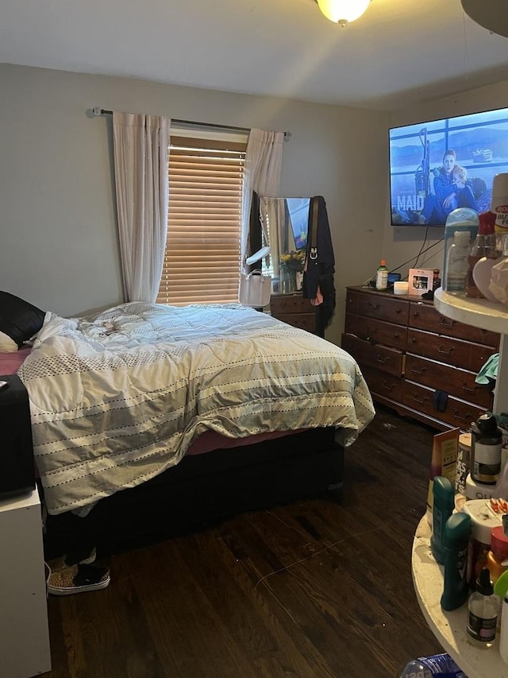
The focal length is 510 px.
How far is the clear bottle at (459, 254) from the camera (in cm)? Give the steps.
Endpoints: (464, 207), (452, 293)
Real span: about 17.4 cm
Span in pixels = sqrt((464 - 452)^2 + (293 - 207)^2) = 87 px
Distance = focal length * real span / span in pixels = 510 * 17.4 / 87 = 102.0 cm
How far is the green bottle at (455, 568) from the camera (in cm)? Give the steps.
Endpoints: (458, 512), (452, 611)
Real span: about 16.2 cm
Span in pixels = sqrt((458 - 452)^2 + (611 - 512)^2) = 99 px
Distance = focal length * real span / span in pixels = 510 * 16.2 / 99 = 83.5 cm
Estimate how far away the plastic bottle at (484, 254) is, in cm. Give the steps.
Endpoints: (492, 212), (475, 298)
Real span: about 16.1 cm
Span in pixels = sqrt((492 - 475)^2 + (298 - 212)^2) = 88 px
Distance = focal length * real span / span in pixels = 510 * 16.1 / 88 = 93.3 cm
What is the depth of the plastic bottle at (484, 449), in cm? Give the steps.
Endpoints: (487, 413), (486, 485)
Real span: about 13.4 cm
Span in pixels = sqrt((487 - 486)^2 + (485 - 413)^2) = 72 px
Distance = focal length * real span / span in pixels = 510 * 13.4 / 72 = 94.9 cm
